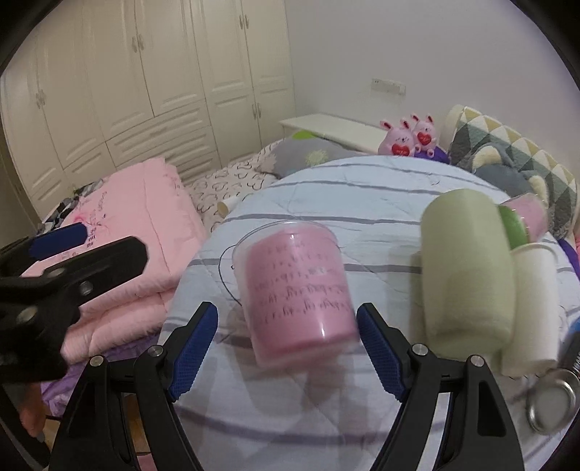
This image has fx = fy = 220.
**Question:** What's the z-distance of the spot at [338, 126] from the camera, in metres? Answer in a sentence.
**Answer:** The depth of the spot at [338, 126] is 1.226m.

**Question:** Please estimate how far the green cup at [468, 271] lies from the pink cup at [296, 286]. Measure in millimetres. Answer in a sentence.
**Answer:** Measured point to point, the green cup at [468, 271] and the pink cup at [296, 286] are 101mm apart.

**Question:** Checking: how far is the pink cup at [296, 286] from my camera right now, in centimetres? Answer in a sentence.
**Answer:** From the viewpoint of this photo, the pink cup at [296, 286] is 10.4cm away.

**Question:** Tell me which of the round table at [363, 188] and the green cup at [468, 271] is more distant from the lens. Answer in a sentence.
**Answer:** Of the round table at [363, 188] and the green cup at [468, 271], the more distant from the viewpoint is the round table.

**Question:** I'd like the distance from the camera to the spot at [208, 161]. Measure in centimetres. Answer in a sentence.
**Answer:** From where the picture was taken, the spot at [208, 161] is about 162.7cm away.

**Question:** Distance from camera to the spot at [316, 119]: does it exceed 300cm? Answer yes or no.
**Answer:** no

